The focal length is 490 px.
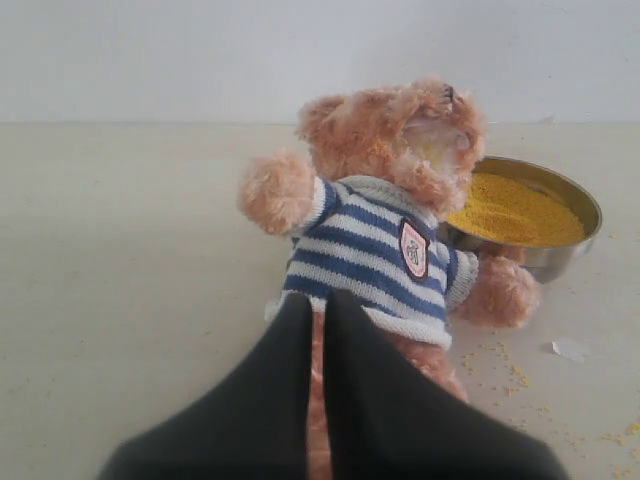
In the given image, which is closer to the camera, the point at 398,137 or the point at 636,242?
the point at 398,137

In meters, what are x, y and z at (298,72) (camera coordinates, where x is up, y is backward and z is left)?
(0.189, -0.643, 0.026)

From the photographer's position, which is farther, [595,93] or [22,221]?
[595,93]

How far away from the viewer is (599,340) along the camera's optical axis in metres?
0.366

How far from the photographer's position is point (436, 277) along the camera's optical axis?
28.4 cm

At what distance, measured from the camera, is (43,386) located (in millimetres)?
325

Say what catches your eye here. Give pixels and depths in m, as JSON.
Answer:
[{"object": "small white scrap", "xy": [571, 348], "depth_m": 0.359}]

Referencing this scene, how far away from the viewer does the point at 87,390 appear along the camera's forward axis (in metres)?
0.323

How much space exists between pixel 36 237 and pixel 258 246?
0.207 m

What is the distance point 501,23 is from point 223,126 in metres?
0.382

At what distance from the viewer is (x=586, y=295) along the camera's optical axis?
0.406 m

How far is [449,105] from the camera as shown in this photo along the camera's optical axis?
31.5cm

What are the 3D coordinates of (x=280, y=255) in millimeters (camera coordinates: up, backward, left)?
(-34, -443, 34)

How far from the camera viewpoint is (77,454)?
0.286 metres

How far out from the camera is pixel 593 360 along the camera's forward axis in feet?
1.148

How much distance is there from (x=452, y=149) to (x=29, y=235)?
389 mm

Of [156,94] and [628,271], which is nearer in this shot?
[628,271]

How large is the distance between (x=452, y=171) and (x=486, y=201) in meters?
0.126
